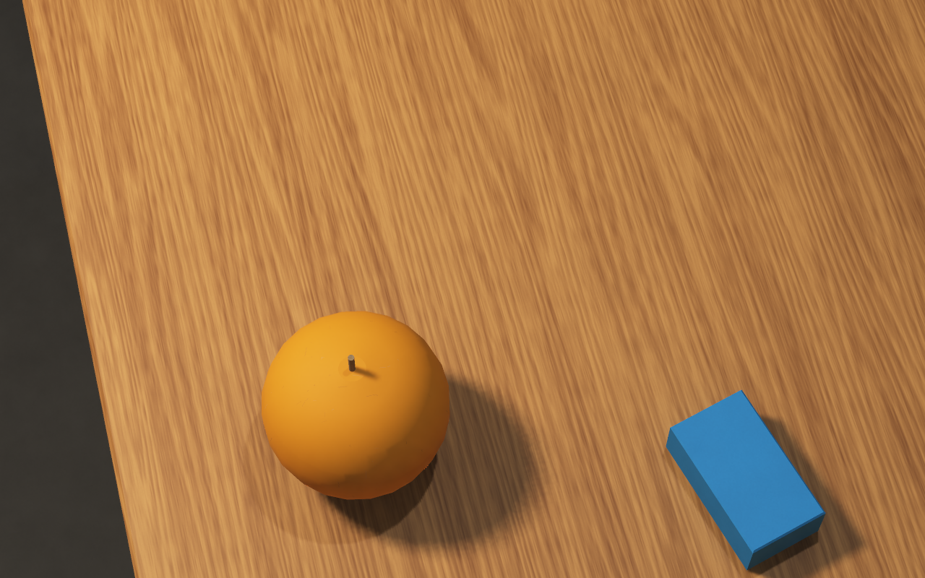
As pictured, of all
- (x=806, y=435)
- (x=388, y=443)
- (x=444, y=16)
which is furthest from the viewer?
(x=444, y=16)

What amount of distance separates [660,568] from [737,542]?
0.107 ft

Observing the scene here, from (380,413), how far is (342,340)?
33 mm

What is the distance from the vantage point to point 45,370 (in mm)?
1615

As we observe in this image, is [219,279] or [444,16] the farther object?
[444,16]

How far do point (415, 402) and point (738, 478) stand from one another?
13.5cm

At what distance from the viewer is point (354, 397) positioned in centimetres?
81.0

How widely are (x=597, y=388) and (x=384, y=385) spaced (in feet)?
0.37

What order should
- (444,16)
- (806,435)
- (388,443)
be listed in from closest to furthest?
(388,443), (806,435), (444,16)

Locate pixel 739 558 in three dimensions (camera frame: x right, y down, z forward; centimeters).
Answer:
(11.1, 10.8, 85.1)

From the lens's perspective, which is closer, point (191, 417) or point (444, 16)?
point (191, 417)

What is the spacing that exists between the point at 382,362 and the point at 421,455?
0.134 feet

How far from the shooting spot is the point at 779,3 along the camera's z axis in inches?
38.33

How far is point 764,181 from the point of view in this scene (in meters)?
0.93

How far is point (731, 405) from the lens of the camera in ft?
2.82

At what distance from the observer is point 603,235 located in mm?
919

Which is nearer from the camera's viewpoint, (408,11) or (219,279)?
(219,279)

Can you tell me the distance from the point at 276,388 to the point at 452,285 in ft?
0.38

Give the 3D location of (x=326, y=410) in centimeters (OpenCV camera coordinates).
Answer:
(-5.2, 4.6, 81.0)

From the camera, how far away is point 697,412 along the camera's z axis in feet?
2.89

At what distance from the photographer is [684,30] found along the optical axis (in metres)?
0.97

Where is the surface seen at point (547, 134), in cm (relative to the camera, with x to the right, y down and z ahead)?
(3.8, -6.8, 94.2)

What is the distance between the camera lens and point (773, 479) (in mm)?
845
